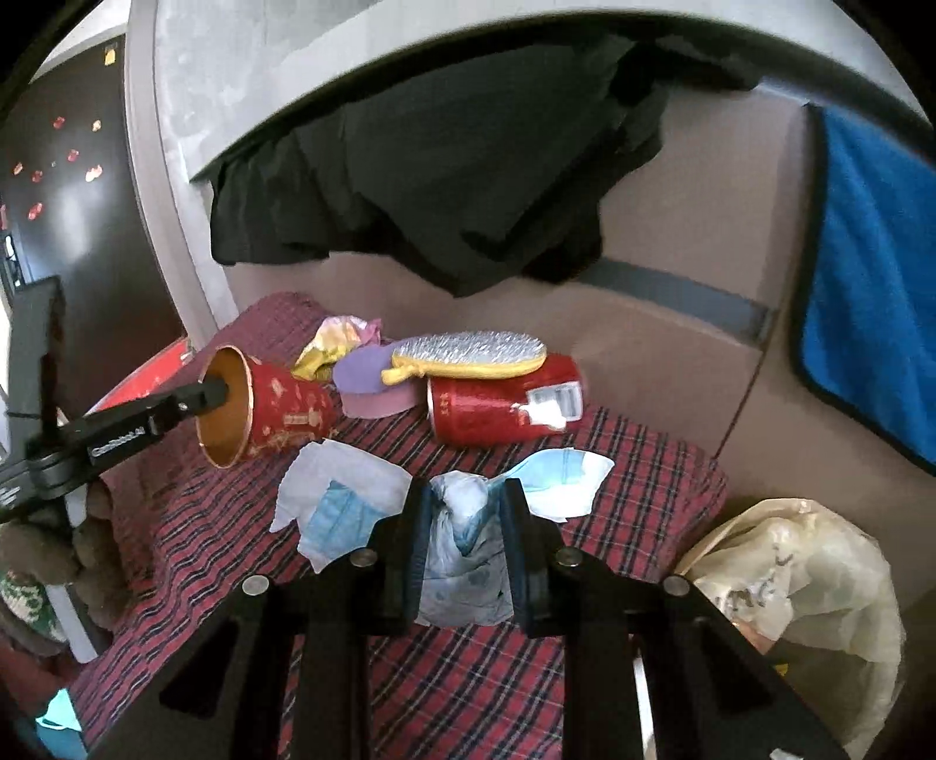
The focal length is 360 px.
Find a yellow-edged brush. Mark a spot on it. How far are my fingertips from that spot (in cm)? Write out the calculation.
Where the fingertips would meet: pixel (468, 494), depth ≈ 12.9 cm
Yellow-edged brush: pixel (468, 352), depth ≈ 23.0 cm
Ahead = object depth - fingertip depth = 23.0 - 12.9 = 10.1 cm
Right of the fingertips ≈ 0.1 cm
Down from the fingertips ≈ -6.4 cm
Distance = √(ahead² + right² + down²) = √(10.1² + 0.1² + (-6.4)²) = 12.0 cm
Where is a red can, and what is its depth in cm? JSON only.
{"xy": [502, 403], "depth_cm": 22.5}
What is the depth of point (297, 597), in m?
0.07
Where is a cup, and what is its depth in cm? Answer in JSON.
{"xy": [265, 406], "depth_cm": 16.5}
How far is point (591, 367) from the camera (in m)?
0.26
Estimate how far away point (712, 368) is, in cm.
19.8
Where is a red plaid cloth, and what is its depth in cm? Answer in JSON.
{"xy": [468, 690], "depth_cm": 13.5}
